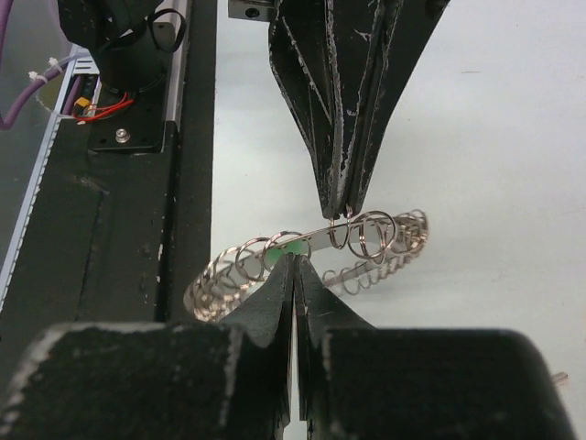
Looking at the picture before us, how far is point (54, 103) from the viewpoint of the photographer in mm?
386

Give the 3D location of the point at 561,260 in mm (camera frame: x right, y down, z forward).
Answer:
(243, 35, 325)

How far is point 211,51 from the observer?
1.442 ft

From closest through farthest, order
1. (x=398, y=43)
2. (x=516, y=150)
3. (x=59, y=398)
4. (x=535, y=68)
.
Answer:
(x=59, y=398), (x=398, y=43), (x=516, y=150), (x=535, y=68)

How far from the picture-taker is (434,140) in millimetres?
384

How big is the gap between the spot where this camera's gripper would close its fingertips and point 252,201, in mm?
197

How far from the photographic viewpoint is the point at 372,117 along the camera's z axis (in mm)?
125

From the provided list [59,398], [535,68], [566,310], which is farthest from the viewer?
[535,68]

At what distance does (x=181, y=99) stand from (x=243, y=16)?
27.4 centimetres

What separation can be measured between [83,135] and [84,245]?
0.127 metres

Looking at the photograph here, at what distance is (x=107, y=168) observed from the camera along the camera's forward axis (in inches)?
13.61

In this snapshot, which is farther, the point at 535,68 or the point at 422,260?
the point at 535,68

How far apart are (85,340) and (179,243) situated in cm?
30.0

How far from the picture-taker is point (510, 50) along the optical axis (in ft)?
1.515

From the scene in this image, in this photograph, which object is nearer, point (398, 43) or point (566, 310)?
point (398, 43)

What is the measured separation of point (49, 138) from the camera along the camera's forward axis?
1.180 feet

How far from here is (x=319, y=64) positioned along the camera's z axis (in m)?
0.139

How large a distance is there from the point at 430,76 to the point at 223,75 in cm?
24.8

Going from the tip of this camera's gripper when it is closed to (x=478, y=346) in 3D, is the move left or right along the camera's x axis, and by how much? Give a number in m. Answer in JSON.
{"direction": "right", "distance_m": 0.018}

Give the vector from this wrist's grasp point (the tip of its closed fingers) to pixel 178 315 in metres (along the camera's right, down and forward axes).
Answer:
(-0.096, 0.059, 0.142)

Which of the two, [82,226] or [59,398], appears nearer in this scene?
[59,398]

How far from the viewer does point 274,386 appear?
0.184 feet

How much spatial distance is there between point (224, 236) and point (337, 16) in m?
0.239

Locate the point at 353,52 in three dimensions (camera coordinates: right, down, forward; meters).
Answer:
(0.018, -0.054, 0.114)

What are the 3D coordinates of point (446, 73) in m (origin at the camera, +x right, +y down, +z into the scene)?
(0.183, -0.182, 0.435)

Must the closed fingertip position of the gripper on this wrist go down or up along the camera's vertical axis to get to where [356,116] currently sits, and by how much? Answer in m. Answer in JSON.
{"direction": "up", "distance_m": 0.054}

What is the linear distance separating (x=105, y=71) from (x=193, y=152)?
0.118m
